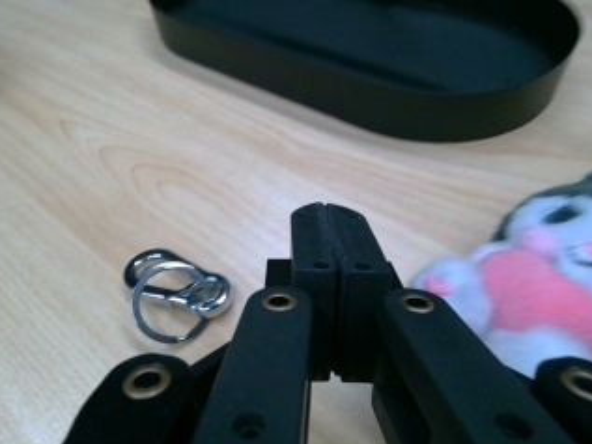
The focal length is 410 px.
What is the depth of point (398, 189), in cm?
19.1
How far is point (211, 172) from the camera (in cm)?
20.9
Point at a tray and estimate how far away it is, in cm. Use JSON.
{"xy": [419, 103], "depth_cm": 19.3}
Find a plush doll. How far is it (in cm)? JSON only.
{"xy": [570, 288], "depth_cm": 11.1}
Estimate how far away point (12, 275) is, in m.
0.178
